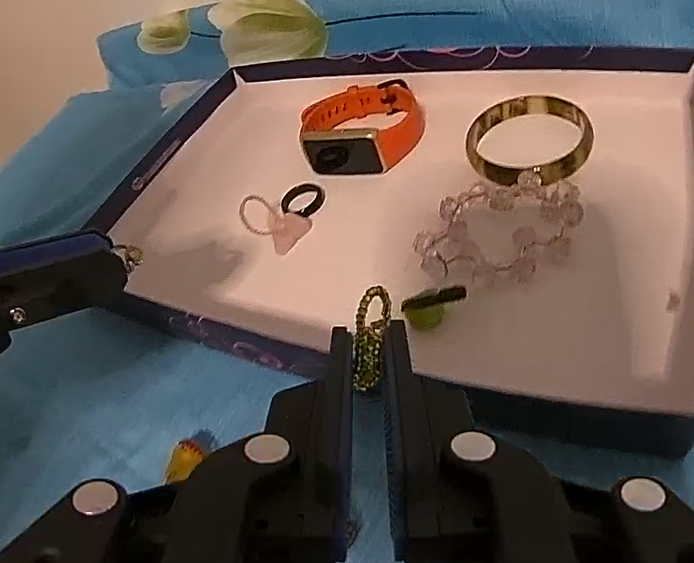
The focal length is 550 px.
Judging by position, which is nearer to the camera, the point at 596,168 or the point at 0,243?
the point at 596,168

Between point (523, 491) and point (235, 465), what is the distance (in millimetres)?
42

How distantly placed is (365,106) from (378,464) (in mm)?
206

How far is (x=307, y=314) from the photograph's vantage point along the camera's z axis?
23.0cm

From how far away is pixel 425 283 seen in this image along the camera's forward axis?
0.716 ft

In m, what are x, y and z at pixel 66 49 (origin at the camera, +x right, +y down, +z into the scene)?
(-0.392, -0.307, 0.638)

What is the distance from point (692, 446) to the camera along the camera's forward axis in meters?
0.13

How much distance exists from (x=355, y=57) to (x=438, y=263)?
15.5cm

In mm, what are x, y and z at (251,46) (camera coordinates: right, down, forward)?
(-85, -203, 441)

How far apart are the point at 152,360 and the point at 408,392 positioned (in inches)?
7.04

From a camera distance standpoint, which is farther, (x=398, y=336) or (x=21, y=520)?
(x=21, y=520)

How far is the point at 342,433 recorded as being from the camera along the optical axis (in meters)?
0.09

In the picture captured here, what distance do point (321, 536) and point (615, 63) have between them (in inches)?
10.00

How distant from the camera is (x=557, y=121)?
25.1 centimetres

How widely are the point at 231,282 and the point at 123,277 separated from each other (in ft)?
0.29

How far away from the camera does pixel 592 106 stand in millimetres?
246

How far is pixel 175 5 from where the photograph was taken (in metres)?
0.48

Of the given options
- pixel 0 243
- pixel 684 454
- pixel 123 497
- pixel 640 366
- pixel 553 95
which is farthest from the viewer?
pixel 0 243

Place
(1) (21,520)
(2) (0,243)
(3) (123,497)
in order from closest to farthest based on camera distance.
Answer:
(3) (123,497)
(1) (21,520)
(2) (0,243)

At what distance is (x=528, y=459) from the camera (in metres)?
0.08

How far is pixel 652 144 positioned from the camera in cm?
22.0

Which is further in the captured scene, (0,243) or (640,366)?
(0,243)

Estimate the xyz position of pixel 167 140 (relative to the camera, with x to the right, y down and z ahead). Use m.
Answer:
(-0.113, -0.087, 0.325)
